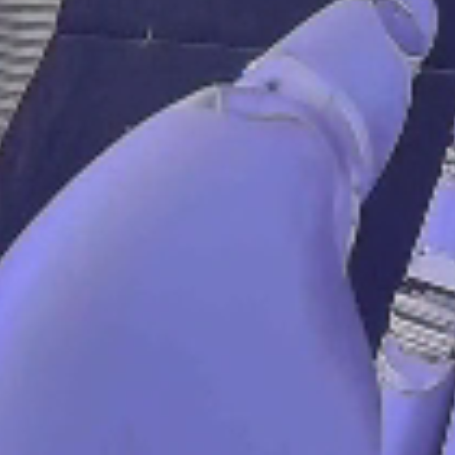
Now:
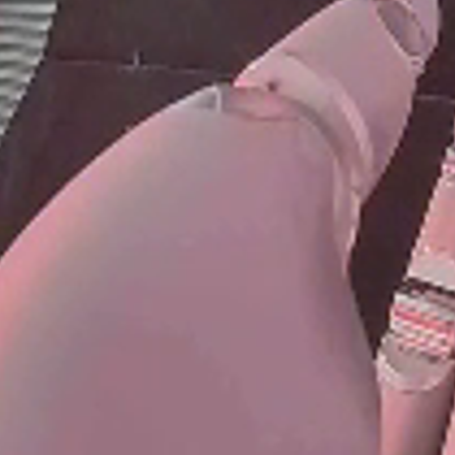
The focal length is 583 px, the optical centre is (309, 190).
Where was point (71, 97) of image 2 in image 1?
[83, 71]
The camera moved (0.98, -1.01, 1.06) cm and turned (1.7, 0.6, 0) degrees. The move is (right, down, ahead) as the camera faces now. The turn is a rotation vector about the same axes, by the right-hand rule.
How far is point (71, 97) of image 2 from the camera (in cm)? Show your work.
Match in image 1: (83, 71)
Lens distortion: too large to triangulate
Estimated depth ≈ 105.3 cm
